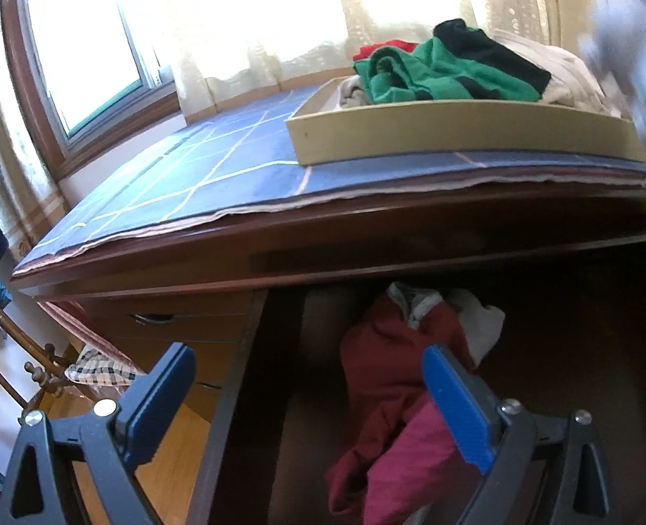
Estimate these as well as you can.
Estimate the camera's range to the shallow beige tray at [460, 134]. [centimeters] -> 14.3
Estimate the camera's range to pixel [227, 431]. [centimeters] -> 12.8
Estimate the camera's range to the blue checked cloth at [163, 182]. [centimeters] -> 24.8
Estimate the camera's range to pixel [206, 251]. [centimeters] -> 15.8
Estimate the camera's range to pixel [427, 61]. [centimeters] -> 17.4
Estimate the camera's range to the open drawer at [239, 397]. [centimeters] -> 14.5
